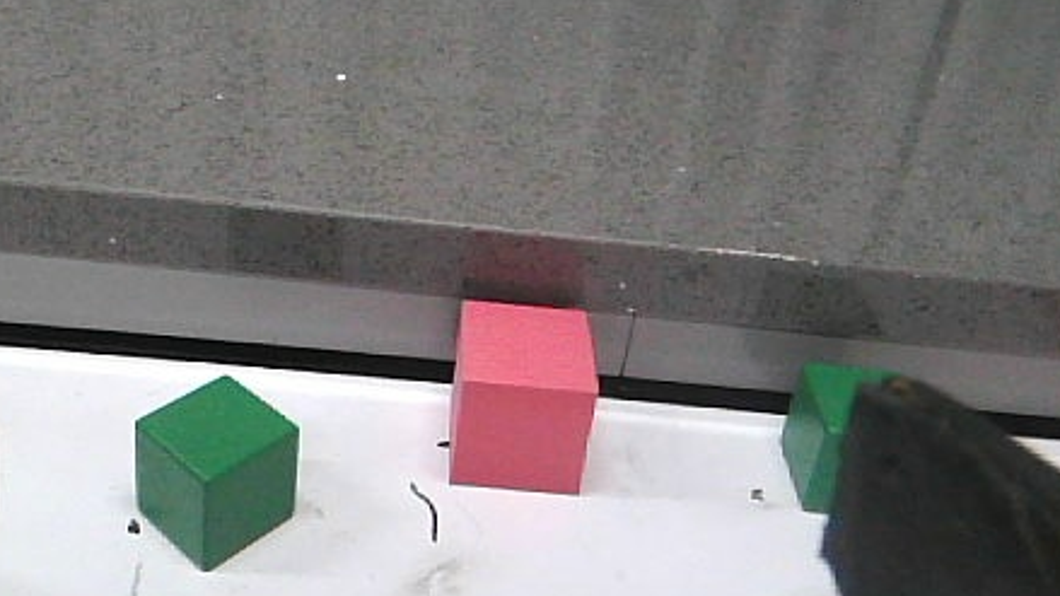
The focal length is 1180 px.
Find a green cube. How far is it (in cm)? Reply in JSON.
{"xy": [220, 450], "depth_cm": 46.9}
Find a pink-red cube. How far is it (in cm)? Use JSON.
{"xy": [525, 372], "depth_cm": 51.2}
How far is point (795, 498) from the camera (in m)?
0.547
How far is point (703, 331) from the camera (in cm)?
57.6
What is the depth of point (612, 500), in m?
0.535
